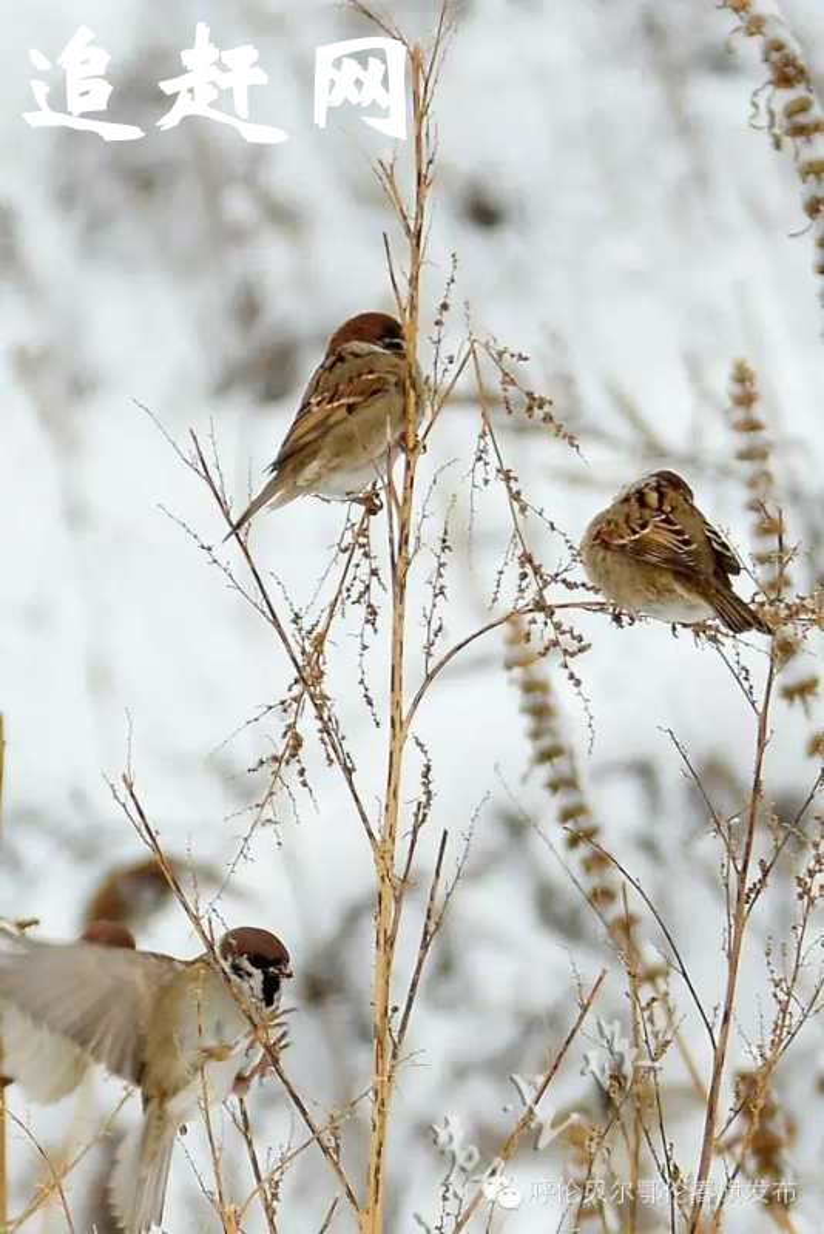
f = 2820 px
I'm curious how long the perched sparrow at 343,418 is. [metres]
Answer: 0.133 metres
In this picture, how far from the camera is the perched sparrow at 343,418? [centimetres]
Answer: 135.6 centimetres
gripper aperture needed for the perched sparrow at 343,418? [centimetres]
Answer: 5.1 centimetres
